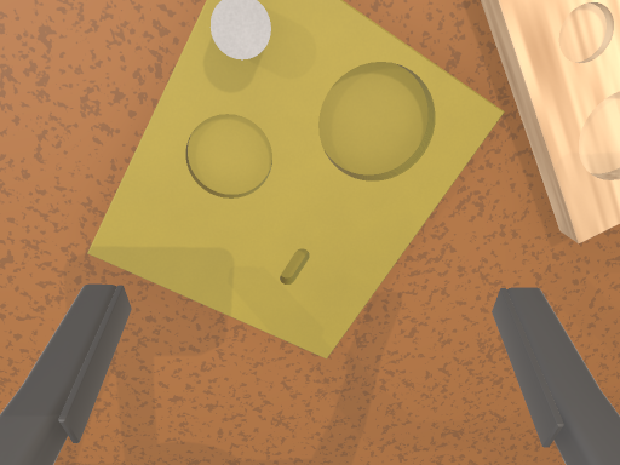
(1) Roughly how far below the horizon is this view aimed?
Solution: Around 66 degrees
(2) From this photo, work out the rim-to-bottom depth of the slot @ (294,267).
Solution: Around 6 millimeters
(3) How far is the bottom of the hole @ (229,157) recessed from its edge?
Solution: Around 4 millimeters
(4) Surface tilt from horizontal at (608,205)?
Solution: Around 0 degrees
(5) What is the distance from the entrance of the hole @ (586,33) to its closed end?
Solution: Around 4 millimeters
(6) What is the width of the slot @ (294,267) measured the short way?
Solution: Around 6 millimeters
